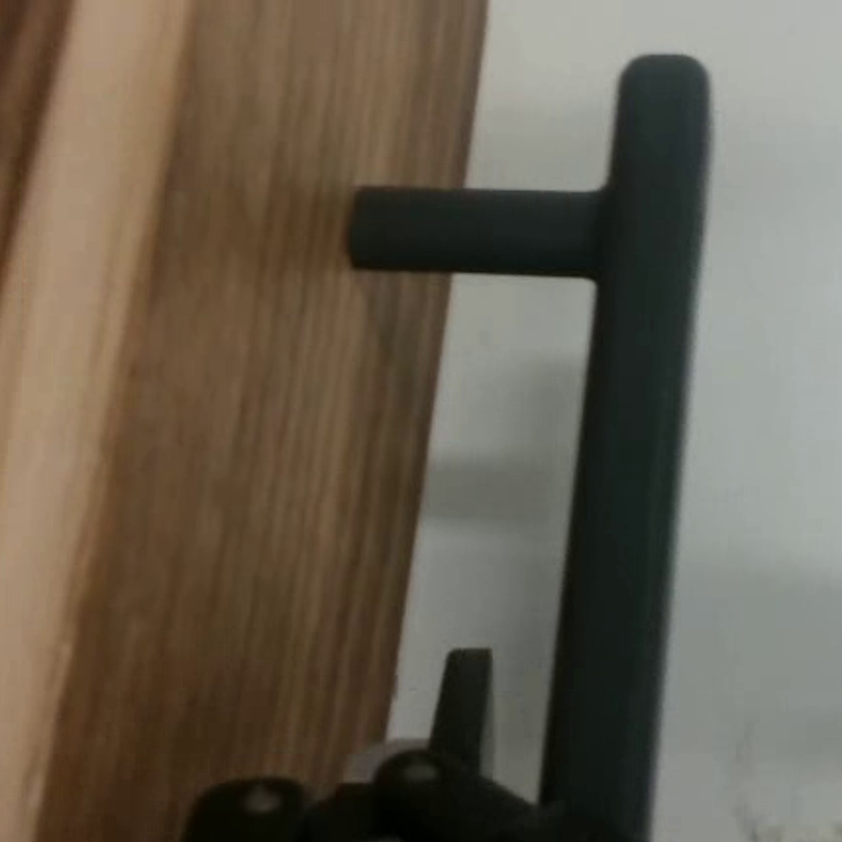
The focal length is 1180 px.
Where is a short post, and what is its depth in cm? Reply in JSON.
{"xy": [479, 230], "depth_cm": 17.8}
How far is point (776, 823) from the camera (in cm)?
22.1
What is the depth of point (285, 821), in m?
0.116
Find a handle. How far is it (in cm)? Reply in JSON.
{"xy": [632, 452], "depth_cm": 15.4}
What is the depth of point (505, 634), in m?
0.240
